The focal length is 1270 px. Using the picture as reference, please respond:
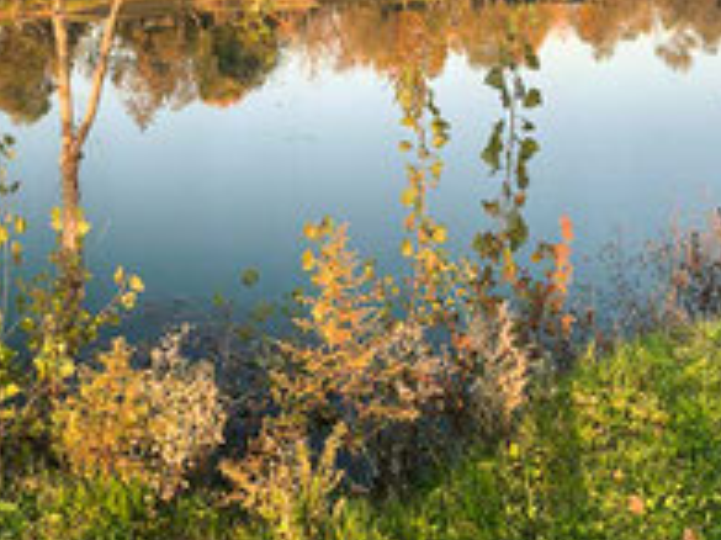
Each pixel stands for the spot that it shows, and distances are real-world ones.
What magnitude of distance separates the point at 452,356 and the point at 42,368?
2744 mm

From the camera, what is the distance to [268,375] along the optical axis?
270 inches

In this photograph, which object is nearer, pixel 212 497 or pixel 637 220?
pixel 212 497

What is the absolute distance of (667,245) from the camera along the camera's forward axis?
33.8 feet

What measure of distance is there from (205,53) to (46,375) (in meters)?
25.4

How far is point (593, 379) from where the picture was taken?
677cm

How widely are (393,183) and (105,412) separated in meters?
9.30

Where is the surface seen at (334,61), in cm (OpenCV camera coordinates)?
(-63, -457, 2799)

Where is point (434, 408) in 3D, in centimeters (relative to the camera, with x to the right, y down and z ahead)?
(37, 72, 661)

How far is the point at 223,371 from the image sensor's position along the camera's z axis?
742cm

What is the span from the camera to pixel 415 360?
6.84 meters

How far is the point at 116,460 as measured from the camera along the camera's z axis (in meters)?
5.26

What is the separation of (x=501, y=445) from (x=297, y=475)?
3.65 ft

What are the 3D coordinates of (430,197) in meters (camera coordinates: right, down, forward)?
(0.70, -0.75, 13.43)

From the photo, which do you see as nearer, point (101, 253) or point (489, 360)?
point (489, 360)

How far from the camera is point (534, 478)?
5675mm

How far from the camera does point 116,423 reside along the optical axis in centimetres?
527

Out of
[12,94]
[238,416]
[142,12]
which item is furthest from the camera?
[142,12]

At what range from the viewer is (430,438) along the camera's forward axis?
6425 mm

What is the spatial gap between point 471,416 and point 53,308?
2161 millimetres

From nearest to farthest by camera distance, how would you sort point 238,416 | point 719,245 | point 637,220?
point 238,416, point 719,245, point 637,220

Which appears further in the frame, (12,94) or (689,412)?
(12,94)

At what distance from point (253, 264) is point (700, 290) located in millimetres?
3675
